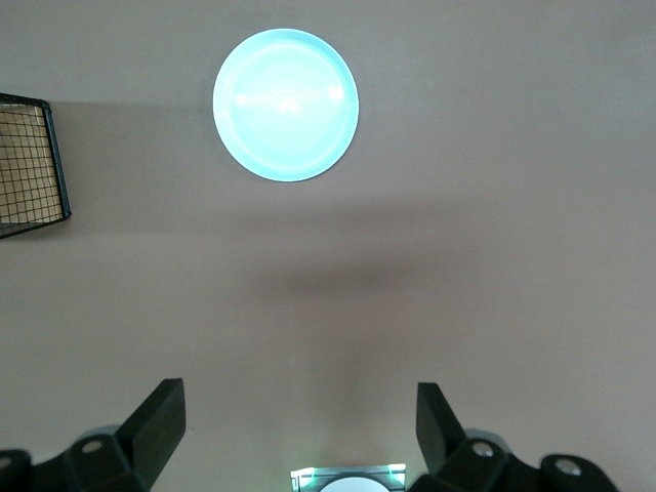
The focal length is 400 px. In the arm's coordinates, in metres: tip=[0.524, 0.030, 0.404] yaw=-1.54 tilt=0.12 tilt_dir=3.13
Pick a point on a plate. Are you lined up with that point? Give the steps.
Plate: at (285, 92)
Going straight down, the gripper lands at: (321, 221)
Gap right in the picture ~ -0.043 m
Gap up in the picture ~ 0.171 m
Picture right, in the arm's axes = (cos(yaw), sin(yaw)) = (cos(-1.54), sin(-1.54)) = (0.031, -1.000)
Picture up, in the arm's axes = (-sin(yaw), cos(yaw)) = (1.000, 0.031)
Move = gap right * picture right + gap up * picture up = -0.043 * (0.031, -1.000) + 0.171 * (1.000, 0.031) = (0.170, 0.048) m
New position = tip + move = (0.524, 0.030) + (0.170, 0.048) = (0.694, 0.078) m
Length of the move = sqrt(0.170**2 + 0.048**2) = 0.177 m
Lined up (within 0.02 m)? 0.177 >= 0.02, so no
